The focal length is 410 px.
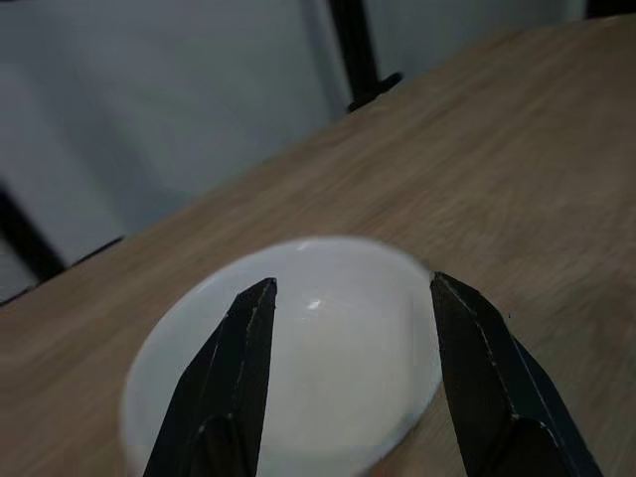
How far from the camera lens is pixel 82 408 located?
0.820 feet

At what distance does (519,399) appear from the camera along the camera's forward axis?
6.6cm

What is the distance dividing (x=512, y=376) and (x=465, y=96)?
54.2 centimetres

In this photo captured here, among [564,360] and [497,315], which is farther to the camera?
[564,360]

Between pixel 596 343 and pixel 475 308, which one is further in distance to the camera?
pixel 596 343

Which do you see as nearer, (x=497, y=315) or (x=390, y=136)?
(x=497, y=315)

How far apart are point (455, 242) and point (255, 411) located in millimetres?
238

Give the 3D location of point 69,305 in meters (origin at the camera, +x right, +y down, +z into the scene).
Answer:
(-0.224, 0.062, 0.358)

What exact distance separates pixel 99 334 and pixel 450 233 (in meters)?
0.28

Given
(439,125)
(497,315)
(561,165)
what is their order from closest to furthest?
1. (497,315)
2. (561,165)
3. (439,125)

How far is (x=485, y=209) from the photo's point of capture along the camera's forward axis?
1.037 feet

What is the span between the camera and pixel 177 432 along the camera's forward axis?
2.49 inches

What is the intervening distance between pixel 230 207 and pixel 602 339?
1.149ft

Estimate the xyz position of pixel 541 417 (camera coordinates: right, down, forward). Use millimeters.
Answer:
(34, 28, 63)

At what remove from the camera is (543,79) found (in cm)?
52.3

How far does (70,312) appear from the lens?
0.35m

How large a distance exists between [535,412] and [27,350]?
373 mm

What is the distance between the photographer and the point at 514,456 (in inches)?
2.63

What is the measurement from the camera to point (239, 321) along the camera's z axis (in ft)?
0.28

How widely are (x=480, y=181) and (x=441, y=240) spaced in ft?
0.30

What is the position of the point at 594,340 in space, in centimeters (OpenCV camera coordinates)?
(13.5, 5.1, 19.9)

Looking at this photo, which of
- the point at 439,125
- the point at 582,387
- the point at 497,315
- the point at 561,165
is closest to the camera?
the point at 497,315

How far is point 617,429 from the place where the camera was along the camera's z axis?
0.536 ft
